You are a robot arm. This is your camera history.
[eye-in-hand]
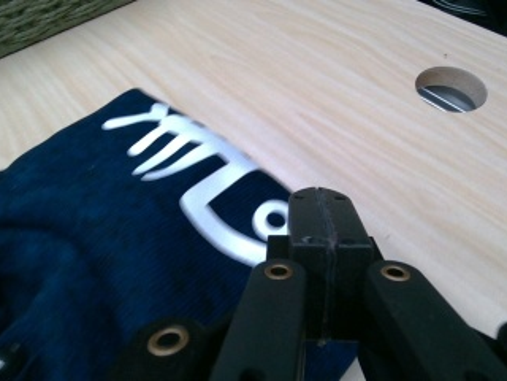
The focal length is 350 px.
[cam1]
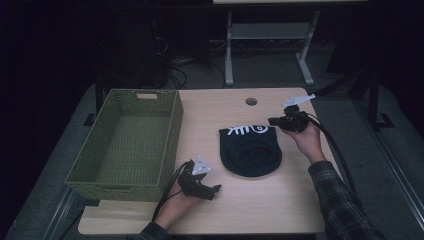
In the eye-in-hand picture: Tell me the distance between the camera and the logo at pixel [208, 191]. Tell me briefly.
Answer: The logo at pixel [208, 191] sits about 165 mm away.
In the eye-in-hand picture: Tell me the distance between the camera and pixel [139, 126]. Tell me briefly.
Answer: Looks like 205 mm.
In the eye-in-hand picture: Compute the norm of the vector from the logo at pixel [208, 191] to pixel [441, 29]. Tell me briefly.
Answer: The distance is about 246 mm.
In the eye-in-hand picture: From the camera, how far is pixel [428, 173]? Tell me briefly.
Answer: That's 201 mm.
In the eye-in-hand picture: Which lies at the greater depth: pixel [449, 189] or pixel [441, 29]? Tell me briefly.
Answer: It's pixel [441, 29].
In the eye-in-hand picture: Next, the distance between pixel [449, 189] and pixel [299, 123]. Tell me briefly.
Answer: Estimated: 103 mm.
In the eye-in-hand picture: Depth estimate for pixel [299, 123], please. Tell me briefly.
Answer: Roughly 234 mm from the viewpoint.
